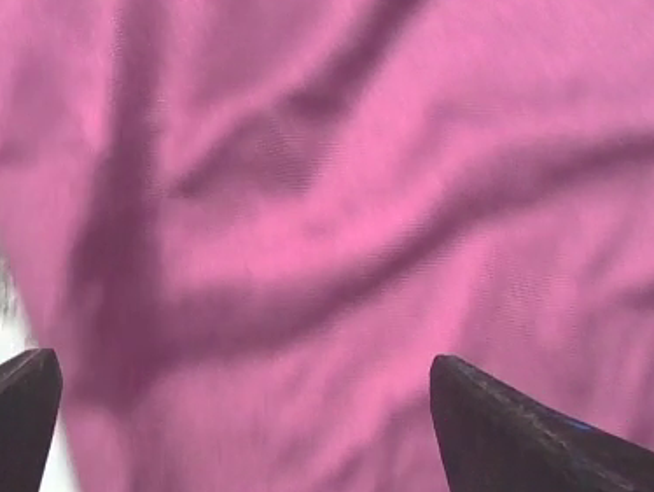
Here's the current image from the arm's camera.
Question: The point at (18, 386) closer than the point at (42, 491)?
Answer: Yes.

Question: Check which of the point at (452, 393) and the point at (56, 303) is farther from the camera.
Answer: The point at (56, 303).

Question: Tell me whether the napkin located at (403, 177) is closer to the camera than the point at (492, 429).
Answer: No.

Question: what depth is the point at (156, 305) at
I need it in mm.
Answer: 206mm.

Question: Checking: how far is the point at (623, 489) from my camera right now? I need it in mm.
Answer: 81mm.

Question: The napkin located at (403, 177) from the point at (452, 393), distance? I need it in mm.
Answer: 101mm.

